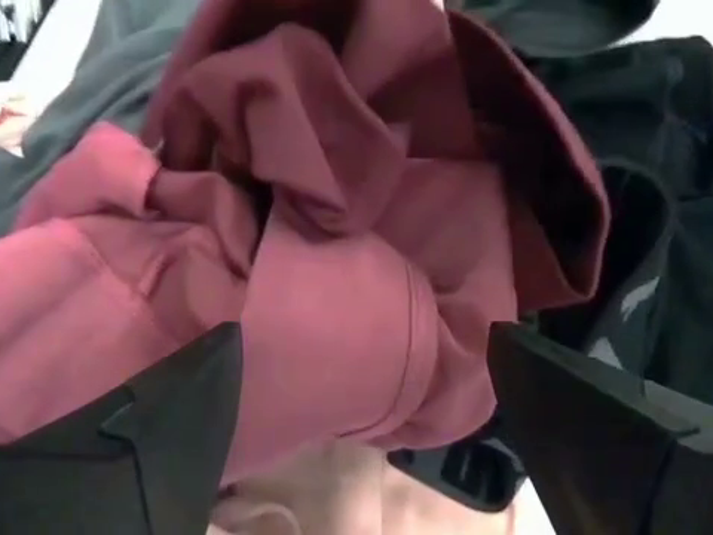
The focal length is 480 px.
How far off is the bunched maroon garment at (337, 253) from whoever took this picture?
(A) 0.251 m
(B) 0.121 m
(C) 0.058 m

(B)

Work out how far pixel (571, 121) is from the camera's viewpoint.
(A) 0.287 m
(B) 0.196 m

(B)

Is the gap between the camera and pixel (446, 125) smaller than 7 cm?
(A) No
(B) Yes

(A)

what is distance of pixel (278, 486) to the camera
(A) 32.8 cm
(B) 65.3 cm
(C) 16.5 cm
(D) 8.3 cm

(C)

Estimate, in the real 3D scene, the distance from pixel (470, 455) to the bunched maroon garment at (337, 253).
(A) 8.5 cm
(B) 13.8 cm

(A)

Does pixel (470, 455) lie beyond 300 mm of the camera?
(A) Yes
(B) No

(B)

